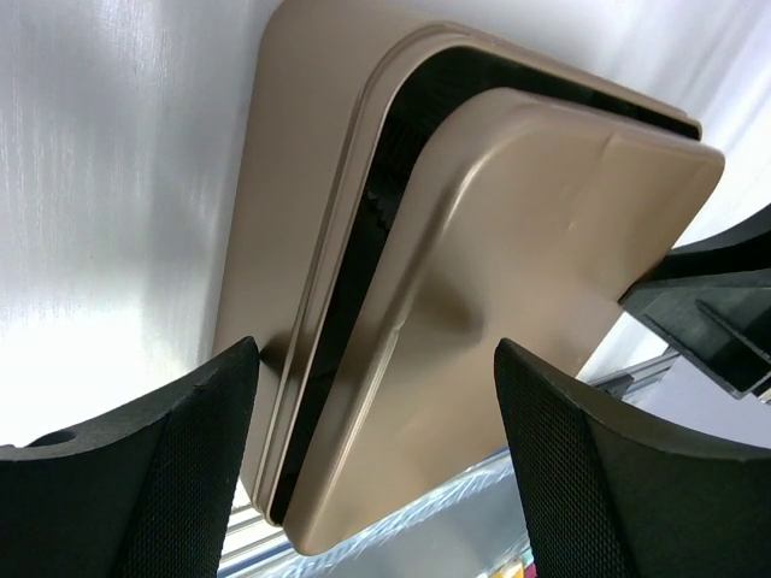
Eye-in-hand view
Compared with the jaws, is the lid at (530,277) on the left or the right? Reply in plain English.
The side of the gripper that the lid at (530,277) is on is the right.
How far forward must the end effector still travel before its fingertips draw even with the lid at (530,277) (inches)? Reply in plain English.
Moving straight along its axis, the tool tip reaches the level of the lid at (530,277) after 0.6 inches.
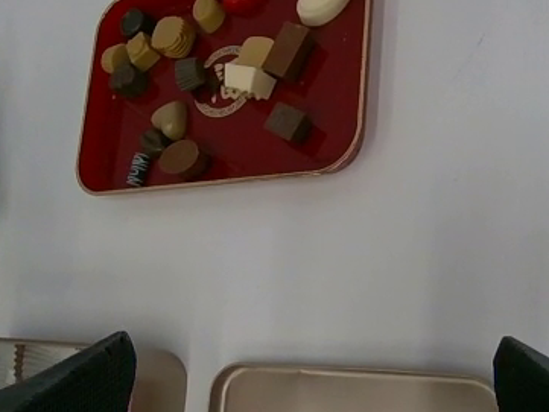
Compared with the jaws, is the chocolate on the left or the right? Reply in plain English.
The side of the gripper that the chocolate is on is the left.
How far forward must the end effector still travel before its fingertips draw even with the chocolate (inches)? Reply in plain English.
Moving straight along its axis, the tool tip reaches the level of the chocolate after 11.1 inches.
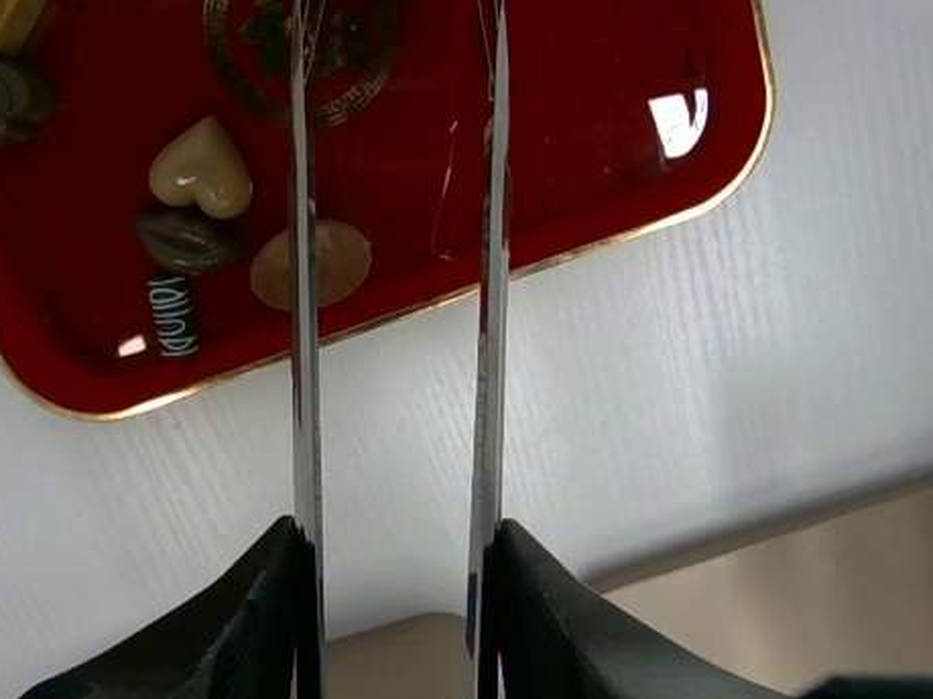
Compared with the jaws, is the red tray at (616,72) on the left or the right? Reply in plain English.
The side of the gripper that the red tray at (616,72) is on is the right.
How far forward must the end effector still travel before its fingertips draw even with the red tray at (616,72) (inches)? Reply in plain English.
Moving straight along its axis, the tool tip reaches the level of the red tray at (616,72) after 6.0 inches.
